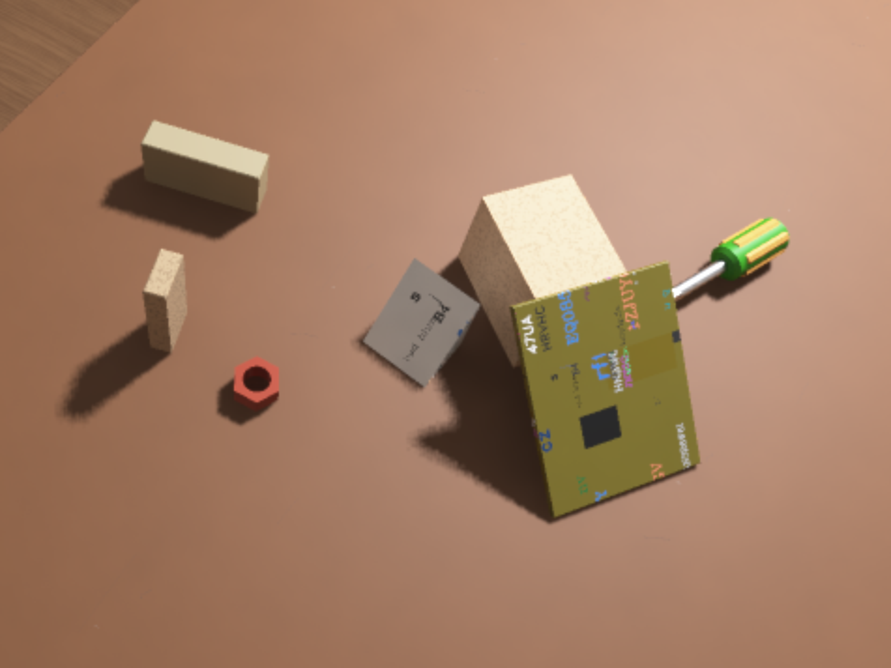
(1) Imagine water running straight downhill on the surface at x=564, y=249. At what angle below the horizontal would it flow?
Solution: 0°
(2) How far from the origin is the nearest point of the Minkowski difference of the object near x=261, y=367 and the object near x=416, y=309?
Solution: 59 millimeters
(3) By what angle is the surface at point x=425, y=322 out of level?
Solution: 52°
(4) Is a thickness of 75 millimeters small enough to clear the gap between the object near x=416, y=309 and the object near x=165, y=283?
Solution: yes
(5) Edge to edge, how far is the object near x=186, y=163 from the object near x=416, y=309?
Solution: 109 millimeters
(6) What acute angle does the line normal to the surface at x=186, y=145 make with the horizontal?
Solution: 89°
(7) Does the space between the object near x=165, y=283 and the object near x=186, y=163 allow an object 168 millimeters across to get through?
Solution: no
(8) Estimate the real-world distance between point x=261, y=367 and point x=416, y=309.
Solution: 99 millimeters
